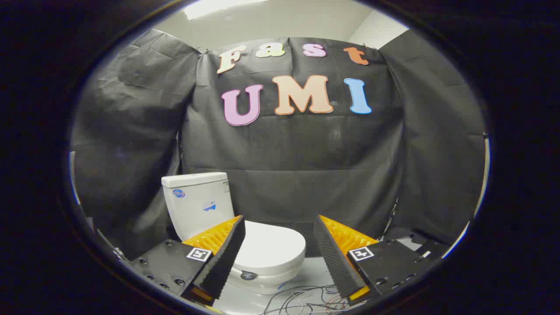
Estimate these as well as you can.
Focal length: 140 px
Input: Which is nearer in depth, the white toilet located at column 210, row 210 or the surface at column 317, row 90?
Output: The white toilet located at column 210, row 210.
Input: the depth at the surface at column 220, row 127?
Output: 85.6 centimetres.
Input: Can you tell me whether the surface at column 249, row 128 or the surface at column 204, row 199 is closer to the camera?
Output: The surface at column 204, row 199.
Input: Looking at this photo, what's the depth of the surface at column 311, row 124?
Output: 77.4 centimetres.
